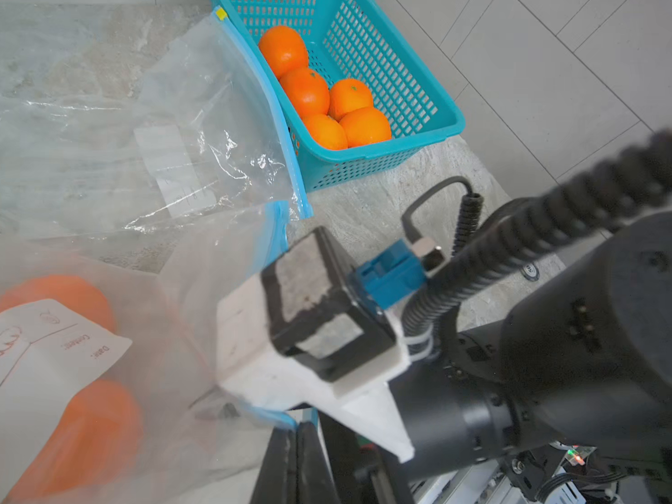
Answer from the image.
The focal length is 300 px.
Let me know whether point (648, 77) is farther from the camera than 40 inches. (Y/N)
N
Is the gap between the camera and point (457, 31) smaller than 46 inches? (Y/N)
Y
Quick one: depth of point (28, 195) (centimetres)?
about 26.1 centimetres
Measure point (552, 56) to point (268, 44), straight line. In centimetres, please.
about 45.4 centimetres
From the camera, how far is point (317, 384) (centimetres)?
about 8.7 centimetres
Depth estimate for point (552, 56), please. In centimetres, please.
about 53.3 centimetres
